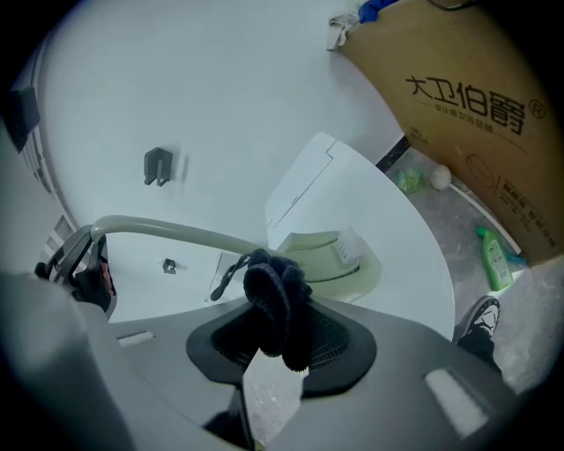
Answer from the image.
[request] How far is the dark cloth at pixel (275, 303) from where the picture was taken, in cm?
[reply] 8.4cm.
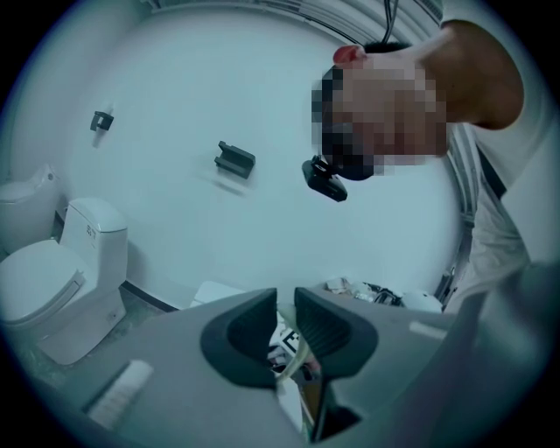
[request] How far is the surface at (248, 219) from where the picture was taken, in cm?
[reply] 65.1cm.
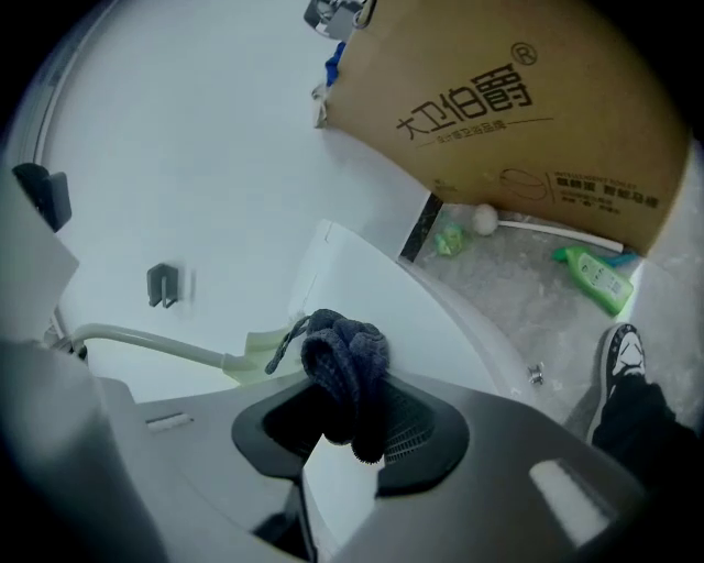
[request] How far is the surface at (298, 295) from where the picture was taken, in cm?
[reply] 51.4cm.
